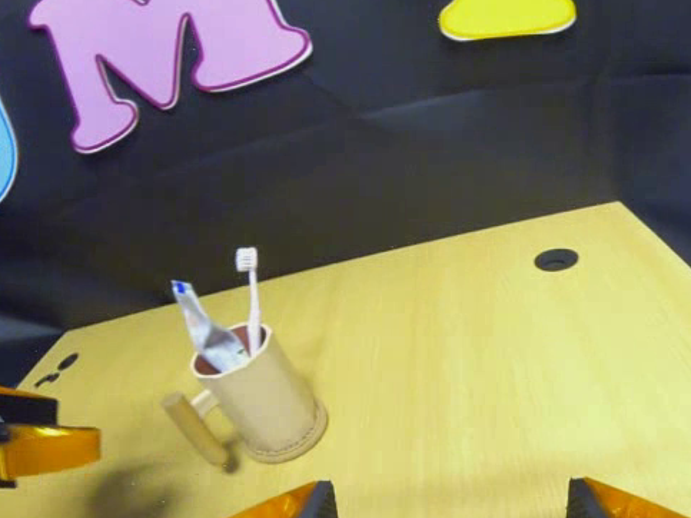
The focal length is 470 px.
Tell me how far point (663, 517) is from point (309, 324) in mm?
483

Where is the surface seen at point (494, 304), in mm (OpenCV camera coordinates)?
(155, 53, 461)

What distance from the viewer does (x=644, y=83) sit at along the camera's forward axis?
45.3cm

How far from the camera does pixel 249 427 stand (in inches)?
14.13

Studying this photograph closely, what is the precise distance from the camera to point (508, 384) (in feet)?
1.148

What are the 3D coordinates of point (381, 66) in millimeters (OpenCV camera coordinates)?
(33, -258, 499)

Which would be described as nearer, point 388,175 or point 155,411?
point 155,411

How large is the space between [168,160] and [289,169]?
0.572ft

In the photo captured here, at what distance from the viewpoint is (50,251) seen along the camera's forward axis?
2.272ft

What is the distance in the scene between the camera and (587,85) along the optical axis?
0.475 m

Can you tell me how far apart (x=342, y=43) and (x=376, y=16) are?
54mm

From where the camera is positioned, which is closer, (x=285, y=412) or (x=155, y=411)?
(x=285, y=412)

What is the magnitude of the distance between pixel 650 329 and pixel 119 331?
2.554ft

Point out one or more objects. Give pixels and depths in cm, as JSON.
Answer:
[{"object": "tube", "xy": [202, 325], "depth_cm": 33.8}]

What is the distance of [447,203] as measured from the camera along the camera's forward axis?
60.4cm

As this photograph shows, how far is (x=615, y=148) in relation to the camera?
51.6 centimetres

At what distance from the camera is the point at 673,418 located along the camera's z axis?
0.246 metres

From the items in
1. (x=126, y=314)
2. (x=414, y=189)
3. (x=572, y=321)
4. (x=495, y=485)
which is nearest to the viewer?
(x=495, y=485)
